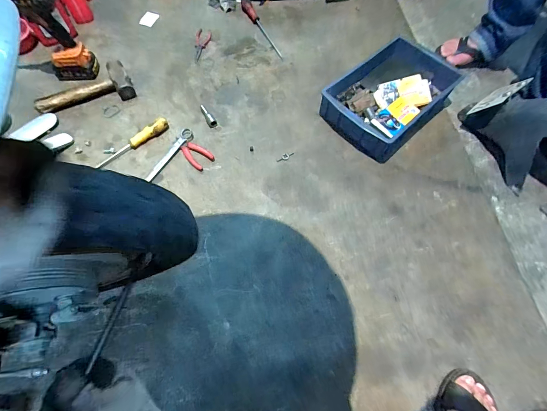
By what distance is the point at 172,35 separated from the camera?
39.22 inches

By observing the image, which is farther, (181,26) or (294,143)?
(181,26)

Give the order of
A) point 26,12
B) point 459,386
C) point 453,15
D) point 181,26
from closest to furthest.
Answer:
point 459,386 < point 26,12 < point 181,26 < point 453,15

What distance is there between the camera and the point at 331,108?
0.799 metres

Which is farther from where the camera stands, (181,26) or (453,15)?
(453,15)

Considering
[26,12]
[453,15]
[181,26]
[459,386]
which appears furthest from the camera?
[453,15]

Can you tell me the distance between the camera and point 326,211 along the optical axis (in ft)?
2.331

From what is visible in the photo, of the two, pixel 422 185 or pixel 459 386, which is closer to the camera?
pixel 459 386

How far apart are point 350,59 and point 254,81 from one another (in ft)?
1.189

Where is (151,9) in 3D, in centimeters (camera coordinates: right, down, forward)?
(-45.1, -72.7, 106.1)

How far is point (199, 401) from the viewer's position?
53.8 cm

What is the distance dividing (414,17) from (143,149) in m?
1.143

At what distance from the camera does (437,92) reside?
0.878m

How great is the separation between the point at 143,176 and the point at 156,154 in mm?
74

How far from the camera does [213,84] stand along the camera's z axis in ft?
2.941

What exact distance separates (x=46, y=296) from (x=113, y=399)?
0.173 metres

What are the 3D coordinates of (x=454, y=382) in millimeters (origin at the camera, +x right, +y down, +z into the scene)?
(348, 339, 549)

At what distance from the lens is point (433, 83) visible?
878mm

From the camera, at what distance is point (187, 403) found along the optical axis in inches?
21.08

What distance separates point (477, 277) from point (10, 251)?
2.693ft

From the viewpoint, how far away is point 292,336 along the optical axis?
0.593 meters

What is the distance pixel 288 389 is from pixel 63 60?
102.7 centimetres

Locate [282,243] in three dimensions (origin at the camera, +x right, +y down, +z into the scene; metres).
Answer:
(0.020, 0.088, 0.666)
